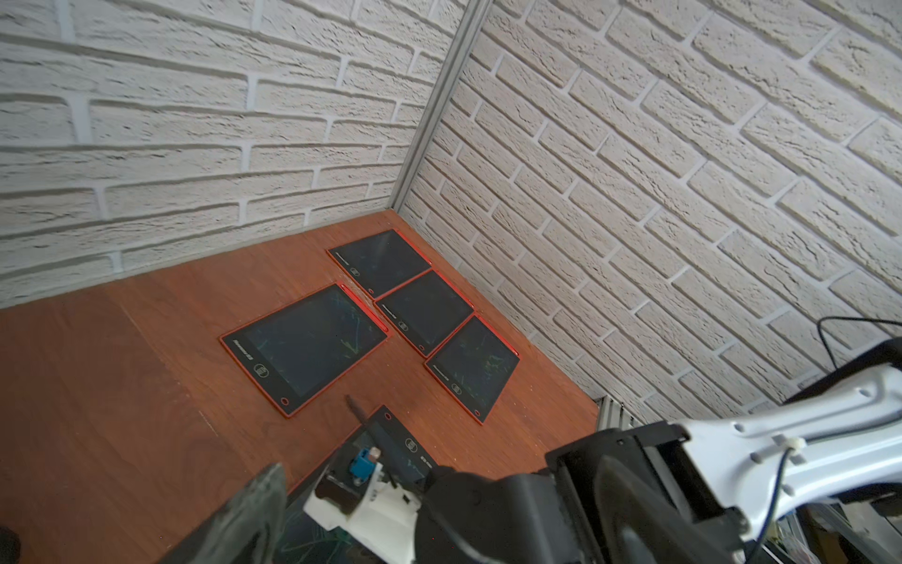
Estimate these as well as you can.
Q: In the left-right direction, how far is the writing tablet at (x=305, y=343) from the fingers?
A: left 21.1 centimetres
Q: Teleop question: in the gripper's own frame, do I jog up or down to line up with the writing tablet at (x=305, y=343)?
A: down
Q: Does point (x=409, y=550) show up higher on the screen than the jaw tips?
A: no
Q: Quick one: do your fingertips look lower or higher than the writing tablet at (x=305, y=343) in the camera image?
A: lower
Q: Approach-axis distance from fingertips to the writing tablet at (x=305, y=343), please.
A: approx. 33.4 centimetres
